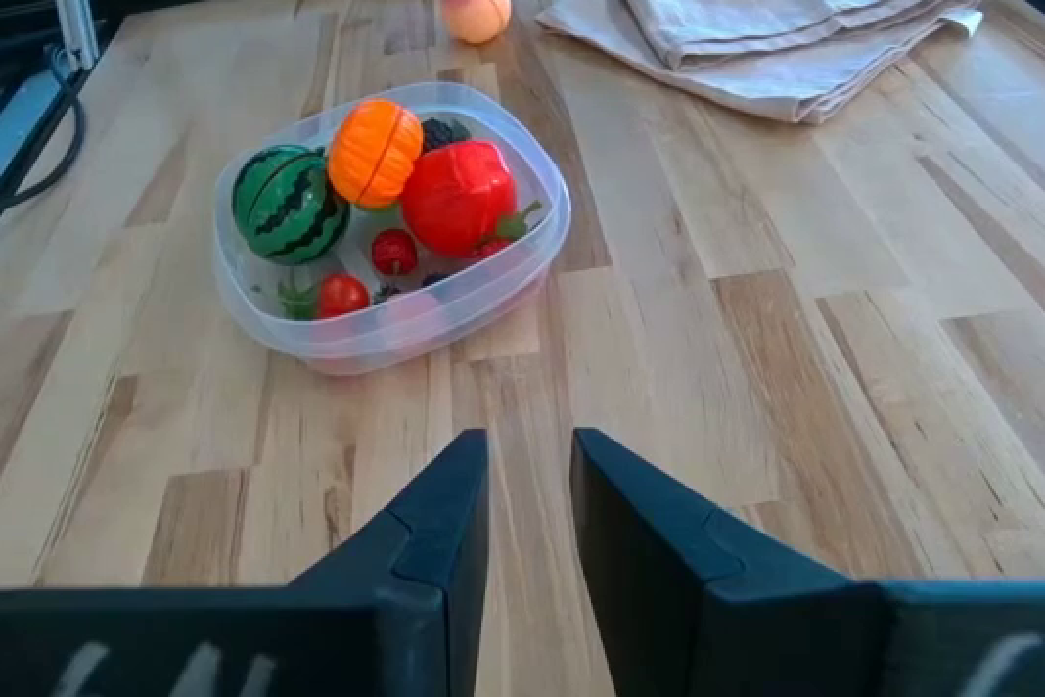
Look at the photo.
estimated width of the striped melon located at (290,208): 4.8 centimetres.
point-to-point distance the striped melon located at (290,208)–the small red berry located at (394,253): 5.3 centimetres.
